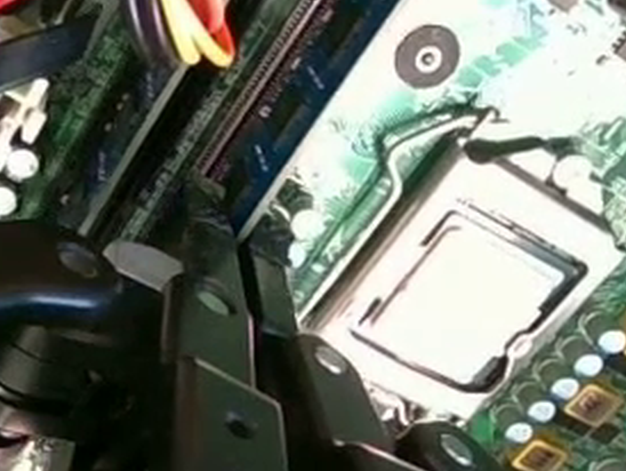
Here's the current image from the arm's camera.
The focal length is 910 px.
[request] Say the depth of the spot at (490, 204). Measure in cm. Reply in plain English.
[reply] Depth: 18.7cm.
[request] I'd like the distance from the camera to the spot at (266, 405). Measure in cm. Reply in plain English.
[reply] Around 10.0cm.
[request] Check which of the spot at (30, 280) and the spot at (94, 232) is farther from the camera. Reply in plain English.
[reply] It would be the spot at (94, 232).
